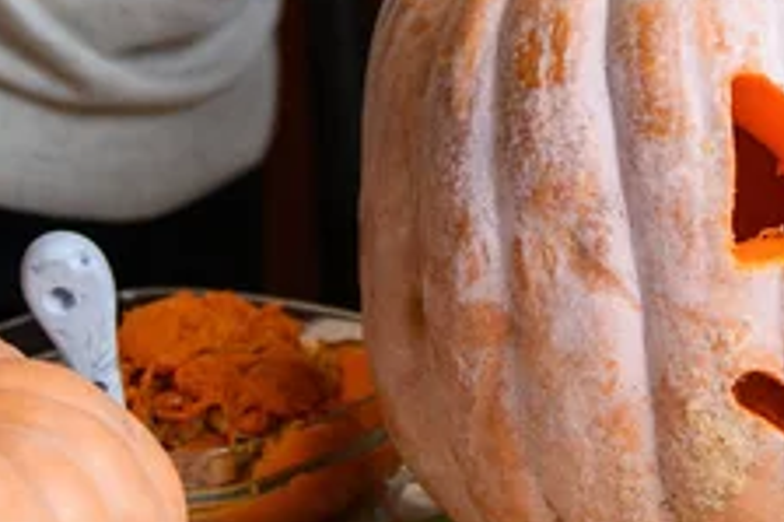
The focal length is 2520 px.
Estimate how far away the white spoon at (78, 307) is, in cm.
98.5
